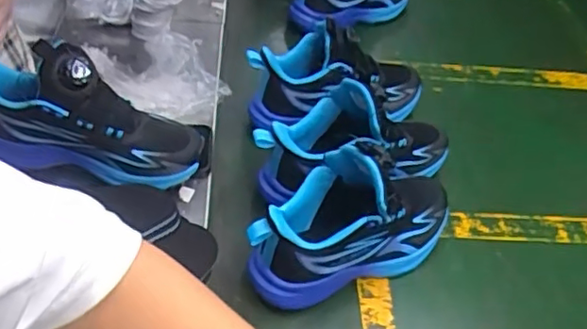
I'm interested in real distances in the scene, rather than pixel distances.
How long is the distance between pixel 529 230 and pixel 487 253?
7.1 cm

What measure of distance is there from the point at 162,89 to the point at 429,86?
0.385 metres

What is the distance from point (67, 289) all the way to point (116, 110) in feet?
1.153

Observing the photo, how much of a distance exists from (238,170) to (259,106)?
84 millimetres

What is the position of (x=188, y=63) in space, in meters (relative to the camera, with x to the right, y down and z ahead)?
(-0.134, -0.129, 0.775)

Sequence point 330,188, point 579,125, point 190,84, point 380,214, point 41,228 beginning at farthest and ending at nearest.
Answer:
point 579,125
point 190,84
point 330,188
point 380,214
point 41,228

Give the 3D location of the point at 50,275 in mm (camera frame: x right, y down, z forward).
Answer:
(-117, 53, 290)

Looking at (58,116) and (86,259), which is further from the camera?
(58,116)

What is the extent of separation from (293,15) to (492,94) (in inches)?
12.62

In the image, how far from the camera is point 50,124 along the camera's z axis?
59.8cm

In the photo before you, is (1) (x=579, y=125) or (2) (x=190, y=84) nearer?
(2) (x=190, y=84)

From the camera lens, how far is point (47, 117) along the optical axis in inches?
23.33

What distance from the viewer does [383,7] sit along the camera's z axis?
981 millimetres

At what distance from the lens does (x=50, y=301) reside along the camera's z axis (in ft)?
0.982

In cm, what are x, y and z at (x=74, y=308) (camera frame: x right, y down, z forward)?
(-11.1, 7.3, 30.7)

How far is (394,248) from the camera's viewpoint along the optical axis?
2.047 ft

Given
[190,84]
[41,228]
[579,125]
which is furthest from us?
[579,125]

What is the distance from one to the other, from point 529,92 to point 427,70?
159 millimetres

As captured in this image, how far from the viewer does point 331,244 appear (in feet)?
1.849

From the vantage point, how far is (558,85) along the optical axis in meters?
0.944

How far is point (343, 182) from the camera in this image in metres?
0.621

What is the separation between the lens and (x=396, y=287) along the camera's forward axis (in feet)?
2.099

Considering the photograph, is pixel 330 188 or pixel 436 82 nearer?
pixel 330 188
